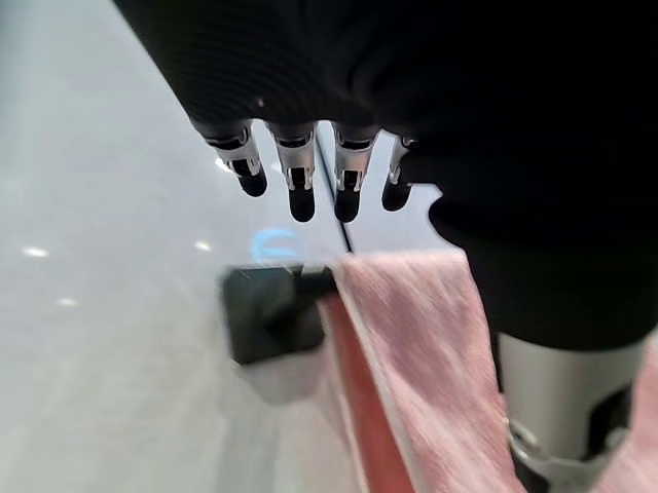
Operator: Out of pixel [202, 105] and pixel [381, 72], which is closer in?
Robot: Between pixel [202, 105] and pixel [381, 72], the one that comes first in depth is pixel [381, 72].
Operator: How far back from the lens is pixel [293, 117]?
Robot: The distance between the lens and pixel [293, 117] is 8.7 cm.
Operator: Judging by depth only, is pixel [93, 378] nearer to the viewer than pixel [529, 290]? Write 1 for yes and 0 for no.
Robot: 0
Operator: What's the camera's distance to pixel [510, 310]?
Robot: Along the camera's viewing axis, pixel [510, 310] is 7.1 cm out.
